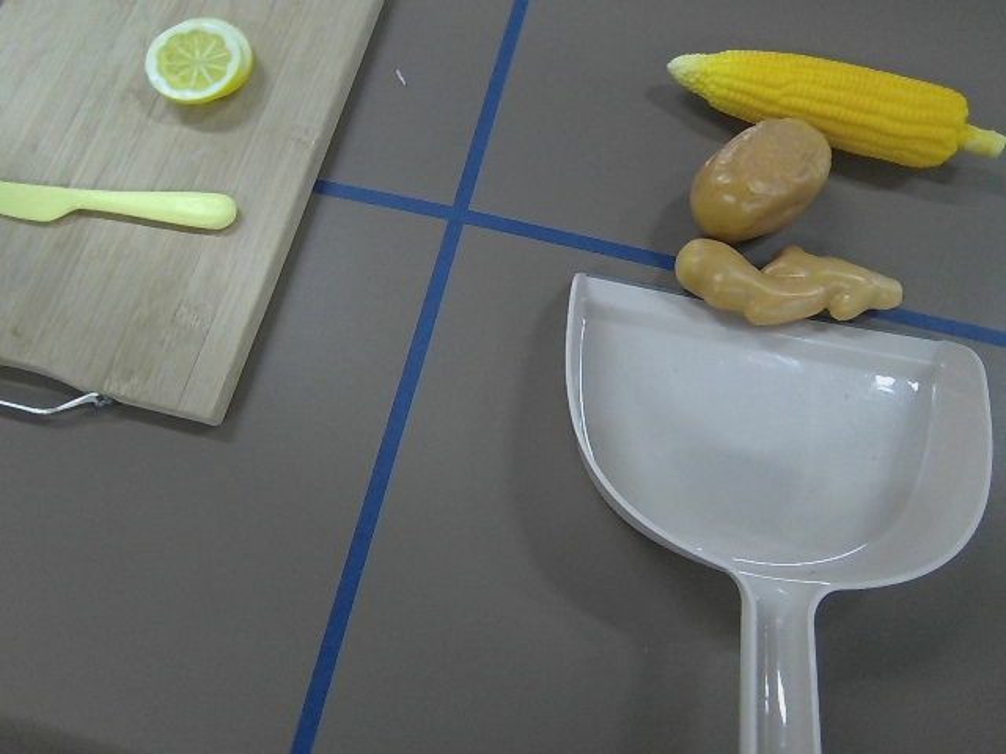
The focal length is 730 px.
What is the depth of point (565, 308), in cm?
44.2
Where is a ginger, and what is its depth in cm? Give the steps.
Location: (802, 283)
Edges: (679, 277), (899, 297)
Apparent size = sqrt((899 - 679)^2 + (297 - 277)^2) = 221 px
Actual size ≈ 13.0 cm
Distance = focal length * actual size / apparent size = 730 * 13.0 / 221 = 42.9 cm
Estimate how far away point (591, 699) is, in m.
0.37
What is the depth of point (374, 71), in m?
0.49
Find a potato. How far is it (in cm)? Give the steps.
Location: (771, 172)
Edges: (702, 230), (818, 131)
Apparent size = sqrt((818 - 702)^2 + (230 - 131)^2) = 153 px
Actual size ≈ 8.7 cm
Distance = focal length * actual size / apparent size = 730 * 8.7 / 153 = 41.5 cm
